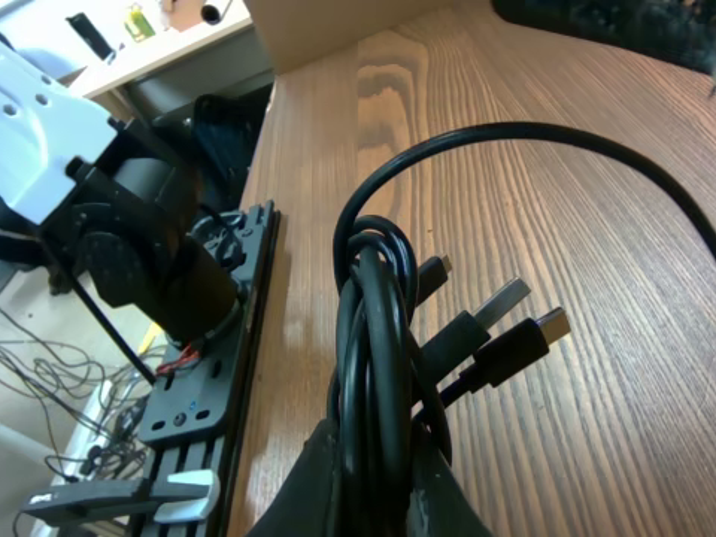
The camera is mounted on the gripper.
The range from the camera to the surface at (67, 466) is 1575 mm.
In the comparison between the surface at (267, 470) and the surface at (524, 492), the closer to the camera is the surface at (524, 492).
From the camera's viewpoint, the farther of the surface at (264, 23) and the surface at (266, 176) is the surface at (264, 23).
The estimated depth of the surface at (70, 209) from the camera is 258 mm.
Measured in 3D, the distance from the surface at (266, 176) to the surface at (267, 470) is 356 mm.
